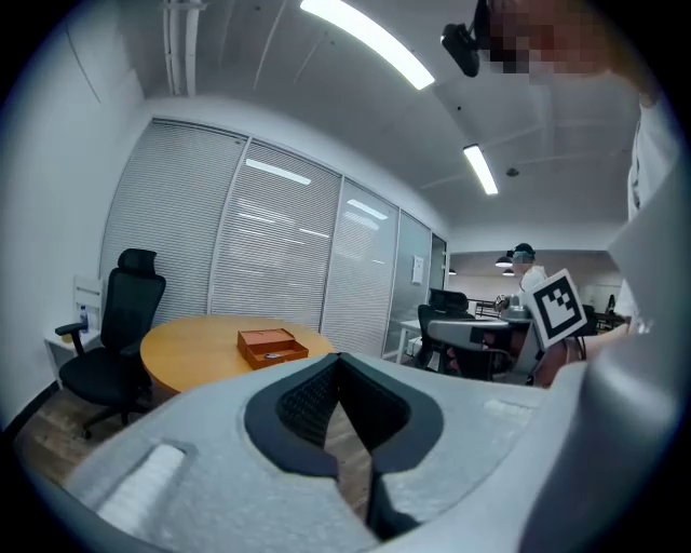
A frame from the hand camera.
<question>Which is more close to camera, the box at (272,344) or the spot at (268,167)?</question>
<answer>The box at (272,344), by the look of it.</answer>
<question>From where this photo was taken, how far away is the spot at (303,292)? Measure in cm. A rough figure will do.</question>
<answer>The spot at (303,292) sits about 161 centimetres away.</answer>
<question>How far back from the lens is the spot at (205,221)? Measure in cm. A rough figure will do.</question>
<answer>Its depth is about 107 centimetres.</answer>
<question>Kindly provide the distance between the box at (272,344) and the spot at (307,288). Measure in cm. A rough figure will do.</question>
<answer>Approximately 97 centimetres.</answer>
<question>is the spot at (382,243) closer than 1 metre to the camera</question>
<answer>No.</answer>
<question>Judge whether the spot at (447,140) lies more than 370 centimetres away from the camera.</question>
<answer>No.</answer>
